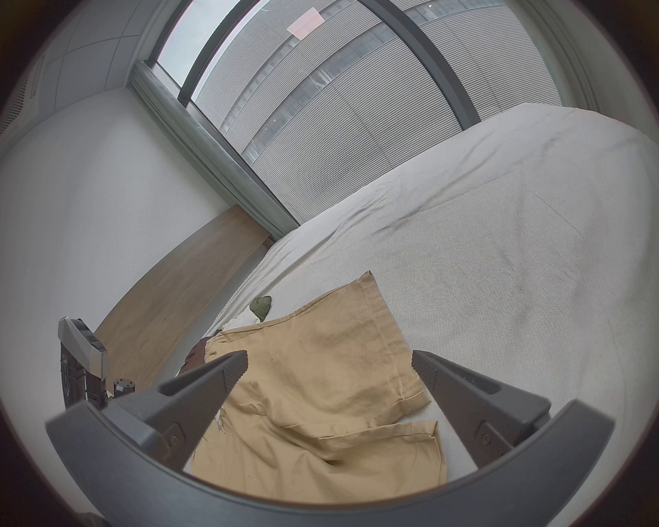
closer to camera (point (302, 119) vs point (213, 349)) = point (213, 349)
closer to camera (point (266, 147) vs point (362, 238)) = point (362, 238)
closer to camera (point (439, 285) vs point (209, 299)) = point (439, 285)
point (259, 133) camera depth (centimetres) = 106.9
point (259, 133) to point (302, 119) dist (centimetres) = 35.5
